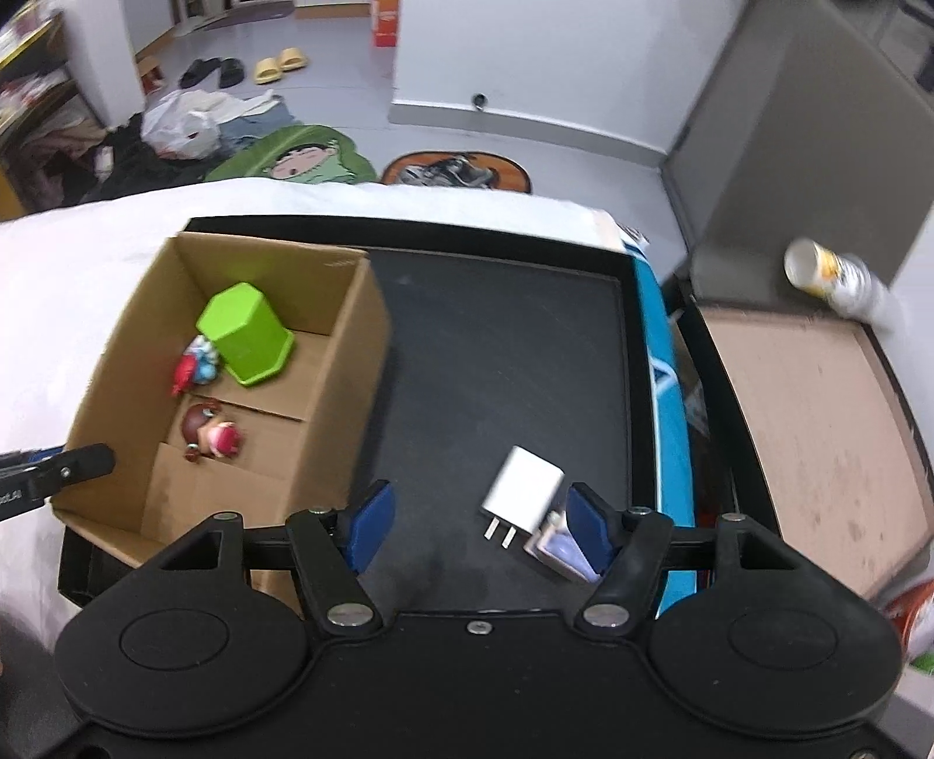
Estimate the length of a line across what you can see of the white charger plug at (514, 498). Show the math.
Real size ≈ 3.8 cm
Opposite edges: (492, 487), (544, 514)
Apparent size = √((544 − 492)² + (514 − 487)²) = 59 px
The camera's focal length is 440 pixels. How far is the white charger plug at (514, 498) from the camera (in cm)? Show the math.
Depth = focal length × real size ÷ apparent size = 440 × 3.8 ÷ 59 = 28.3 cm
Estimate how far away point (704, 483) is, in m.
0.389
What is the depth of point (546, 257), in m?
0.365
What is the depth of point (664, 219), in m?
1.198
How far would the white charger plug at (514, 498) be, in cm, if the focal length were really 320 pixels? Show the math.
Depth = focal length × real size ÷ apparent size = 320 × 3.8 ÷ 59 = 20.6 cm
